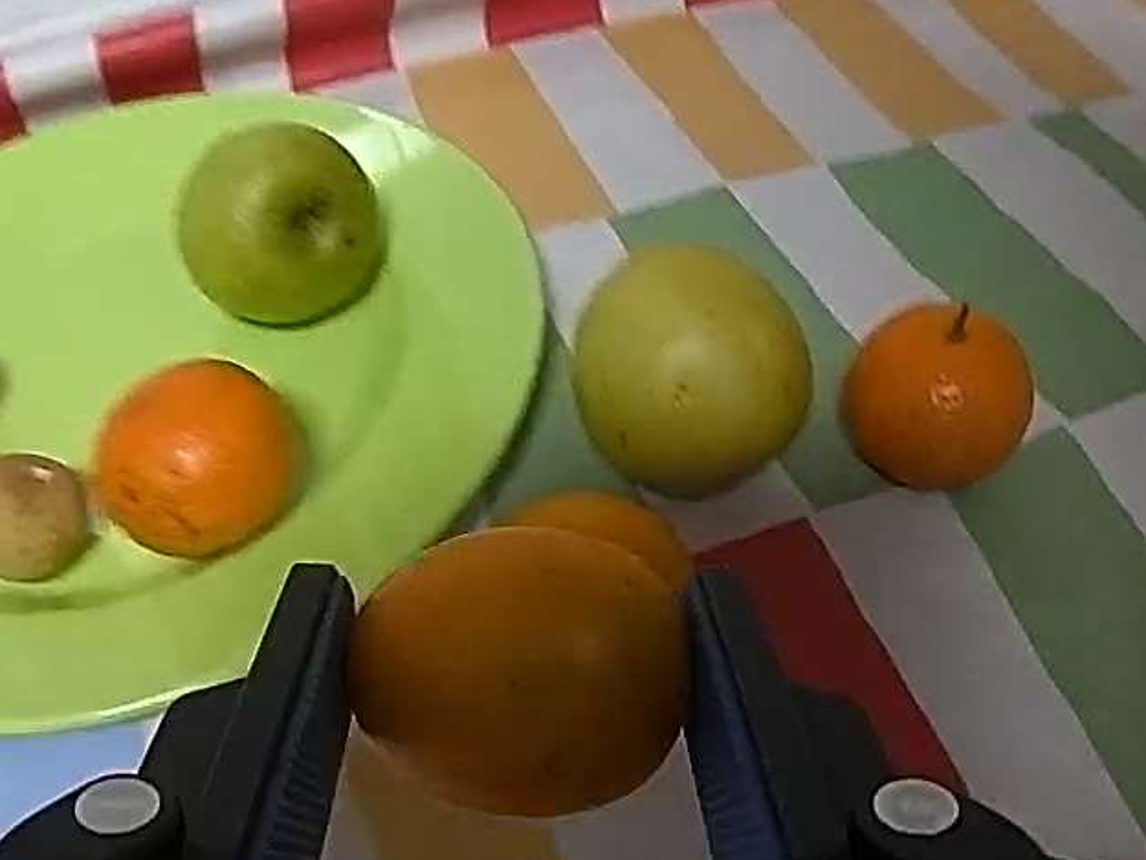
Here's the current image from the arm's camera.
> Viewing this photo upside down, on which side of the green apple does the large yellow-green fruit at <690, 367> appear: left or right?
left
> If you crop this photo from the top edge downward, is the green apple the last of the two to be cut away, compared with the large yellow-green fruit at <690, 367>?
no
> Pushing a blind up over this picture from the bottom, which disappears first: the green apple or the large yellow-green fruit at <690, 367>?
the large yellow-green fruit
> Relative to the green apple, is steering to the left a move toward or away from it?
toward
